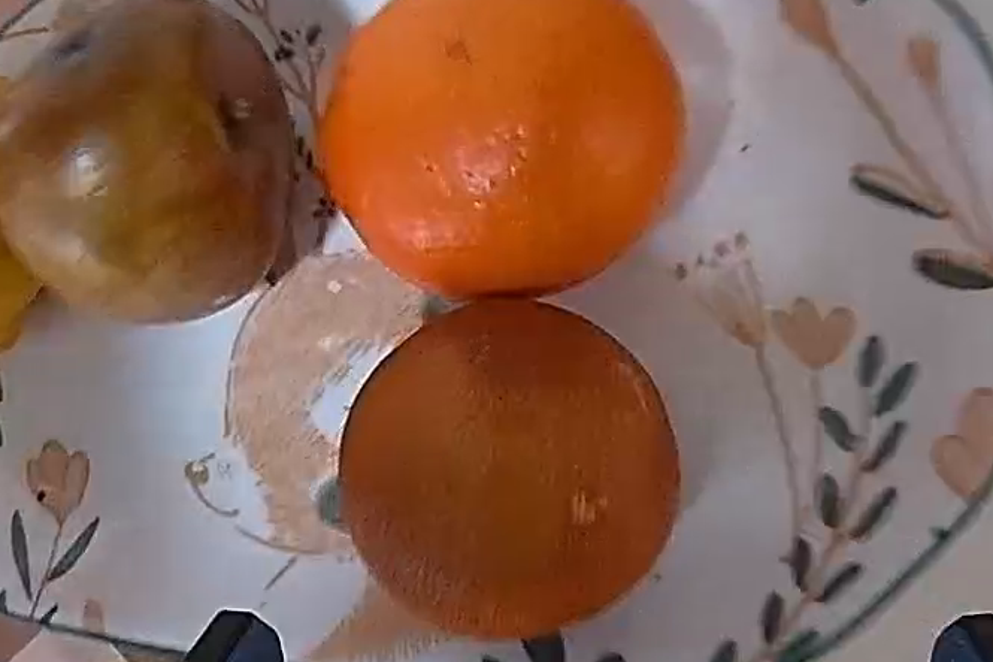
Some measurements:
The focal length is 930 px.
Numbering the items starting from the image's left edge, which gets number 1, the brown pear-like fruit at [139, 159] or the dark orange at [505, 468]? The brown pear-like fruit.
If you cut out the brown pear-like fruit at [139, 159] and the dark orange at [505, 468] and pasted them in a row keeping their left-to-right order, which would be leftmost, the brown pear-like fruit at [139, 159] or the dark orange at [505, 468]? The brown pear-like fruit.
